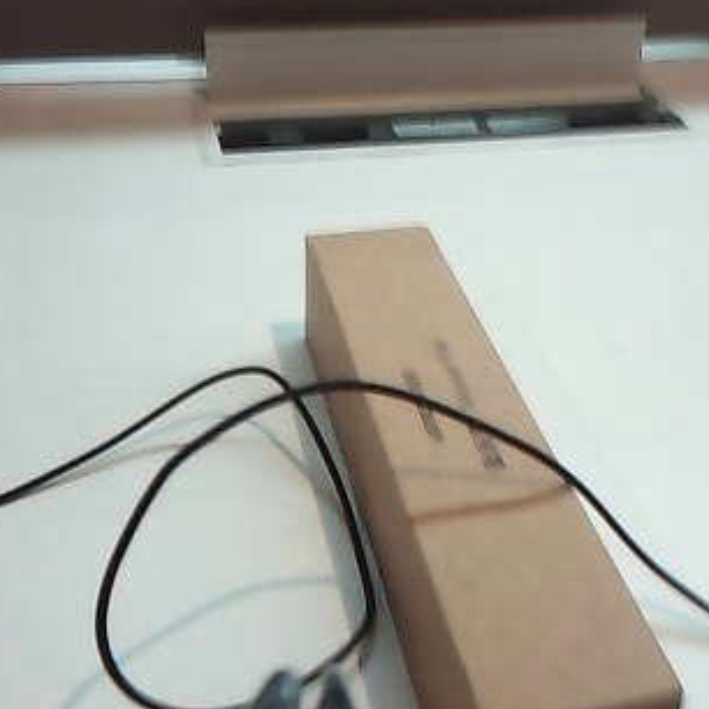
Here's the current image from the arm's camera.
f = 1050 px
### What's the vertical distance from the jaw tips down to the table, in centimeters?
about 25.8cm

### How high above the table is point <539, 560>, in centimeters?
about 6.8cm

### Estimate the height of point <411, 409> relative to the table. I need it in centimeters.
about 6.7cm

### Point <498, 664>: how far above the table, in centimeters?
about 6.7cm

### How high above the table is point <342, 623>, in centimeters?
about 0.0cm

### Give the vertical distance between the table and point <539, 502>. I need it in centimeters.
about 6.8cm

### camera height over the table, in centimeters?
about 34.2cm

